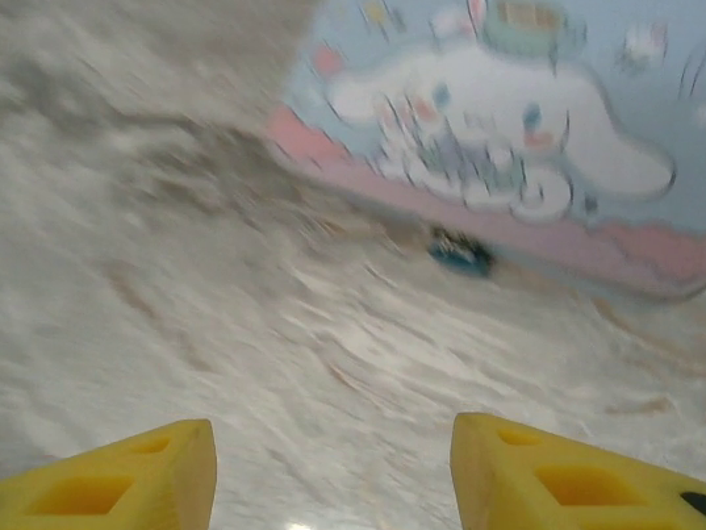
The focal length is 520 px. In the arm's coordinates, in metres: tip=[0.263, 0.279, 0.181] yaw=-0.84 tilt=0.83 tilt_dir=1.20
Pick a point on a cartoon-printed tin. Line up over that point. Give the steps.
Cartoon-printed tin: at (531, 92)
Where the gripper would land: (492, 406)
Error right in the picture ≈ 0.036 m
Error up in the picture ≈ 0.110 m
Picture right, in the arm's axes = (cos(yaw), sin(yaw)) = (cos(-0.84), sin(-0.84)) = (0.667, -0.745)
Picture up, in the arm's axes = (-sin(yaw), cos(yaw)) = (0.745, 0.667)
Move = error right × picture right + error up × picture up = 0.036 × (0.667, -0.745) + 0.110 × (0.745, 0.667) = (0.106, 0.047) m
Target = tip + move = (0.263, 0.279) + (0.106, 0.047) = (0.369, 0.326) m
Length of the move = √(0.106² + 0.047²) = 0.116 m
Lined up already (within 0.02 m)? 0.116 ≥ 0.02, so no
